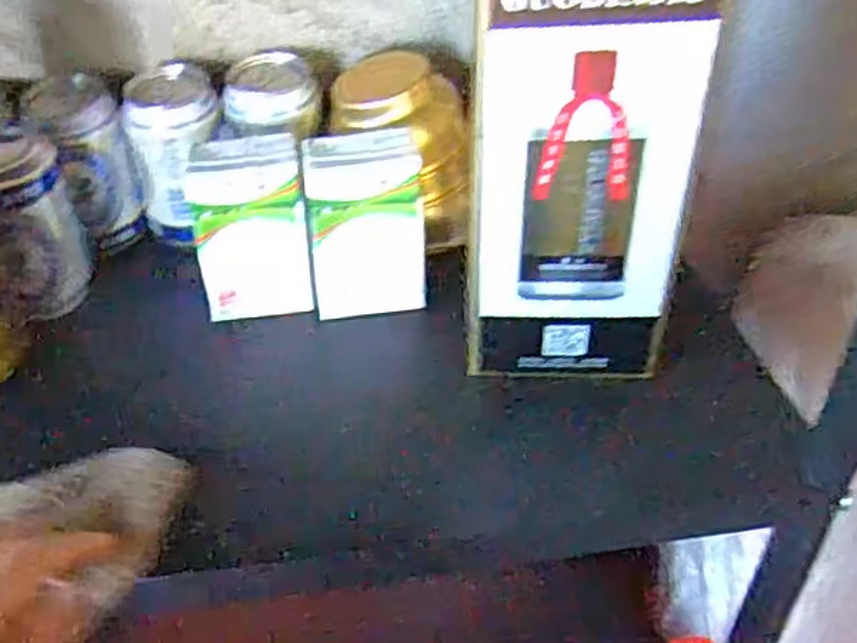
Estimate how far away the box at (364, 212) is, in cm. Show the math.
Endpoints: (359, 132), (378, 315)
Actual span ≈ 11.3 cm
Span in pixels = √((378 − 359)² + (315 − 132)²) = 184 px
Focal length ≈ 830 px
Distance = focal length × actual span ÷ span in pixels = 830 × 11.3 ÷ 184 = 51.0 cm
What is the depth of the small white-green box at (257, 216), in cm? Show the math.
Endpoints: (237, 137), (257, 318)
Actual span ≈ 11.3 cm
Span in pixels = √((257 − 237)² + (318 − 137)²) = 182 px
Distance = focal length × actual span ÷ span in pixels = 830 × 11.3 ÷ 182 = 51.5 cm
